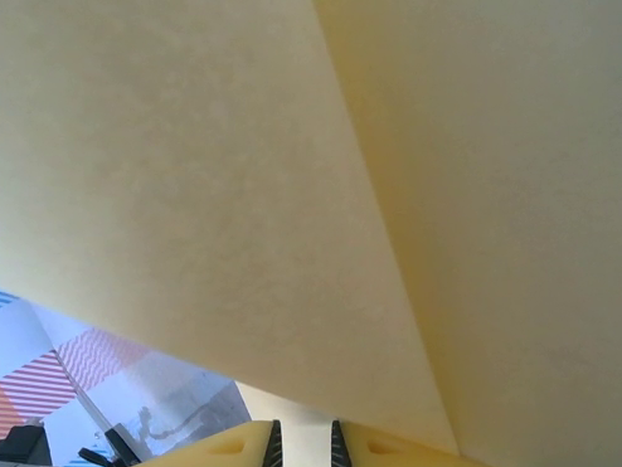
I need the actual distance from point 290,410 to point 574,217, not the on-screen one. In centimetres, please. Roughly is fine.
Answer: 8
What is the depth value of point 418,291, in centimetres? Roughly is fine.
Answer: 6
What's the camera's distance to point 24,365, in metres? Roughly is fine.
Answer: 0.64
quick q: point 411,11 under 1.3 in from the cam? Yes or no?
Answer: no
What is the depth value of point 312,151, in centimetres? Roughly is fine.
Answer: 6
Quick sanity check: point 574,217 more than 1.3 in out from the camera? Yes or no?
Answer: yes
